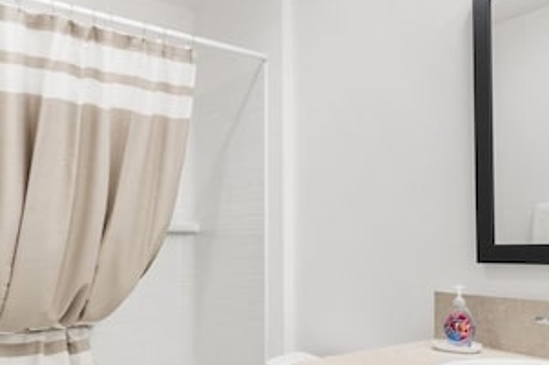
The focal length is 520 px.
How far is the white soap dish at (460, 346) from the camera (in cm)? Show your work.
Opposite edges: (431, 345), (482, 348)
Actual size ≈ 13.2 cm
Apparent size = √((482 - 431)² + (348 - 345)²) = 51 px
Depth = focal length × actual size / apparent size = 520 × 13.2 / 51 = 134.6 cm
